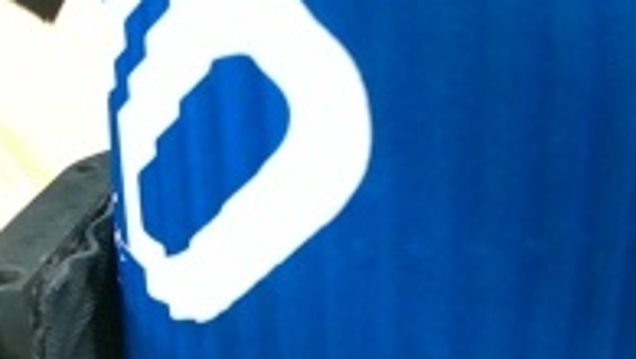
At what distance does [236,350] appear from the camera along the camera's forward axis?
0.063 meters

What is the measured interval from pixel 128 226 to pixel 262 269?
17 millimetres

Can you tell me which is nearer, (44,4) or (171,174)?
(171,174)

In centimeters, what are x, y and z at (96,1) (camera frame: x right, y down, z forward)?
(-16.5, -13.3, 52.8)

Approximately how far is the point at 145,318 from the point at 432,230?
3.2cm

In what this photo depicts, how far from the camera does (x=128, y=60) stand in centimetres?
6.2

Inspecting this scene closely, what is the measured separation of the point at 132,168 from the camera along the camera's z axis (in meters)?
0.065

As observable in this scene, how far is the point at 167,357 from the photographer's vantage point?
68 millimetres

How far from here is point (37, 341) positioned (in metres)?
0.068

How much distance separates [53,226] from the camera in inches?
2.95

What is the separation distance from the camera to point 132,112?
2.49 inches

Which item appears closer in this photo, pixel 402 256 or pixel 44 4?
pixel 402 256

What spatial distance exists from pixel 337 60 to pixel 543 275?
2.3cm

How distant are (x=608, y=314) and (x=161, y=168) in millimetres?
39

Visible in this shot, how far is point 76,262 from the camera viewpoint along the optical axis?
73mm

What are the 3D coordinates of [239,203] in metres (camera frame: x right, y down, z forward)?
(-0.006, 0.002, 0.058)

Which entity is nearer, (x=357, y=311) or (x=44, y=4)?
(x=357, y=311)

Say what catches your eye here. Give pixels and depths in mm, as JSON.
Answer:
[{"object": "single blue cup", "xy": [477, 155], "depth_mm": 52}]
